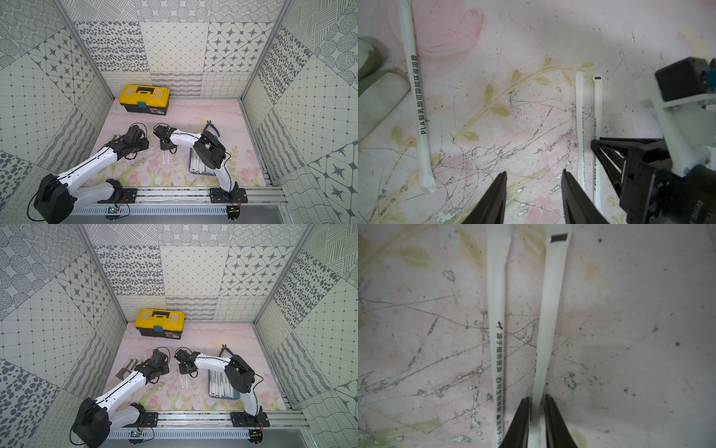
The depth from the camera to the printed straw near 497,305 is 88mm.
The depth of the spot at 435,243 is 86mm.
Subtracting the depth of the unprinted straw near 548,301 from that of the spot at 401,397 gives 26mm.
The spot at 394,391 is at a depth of 110mm.
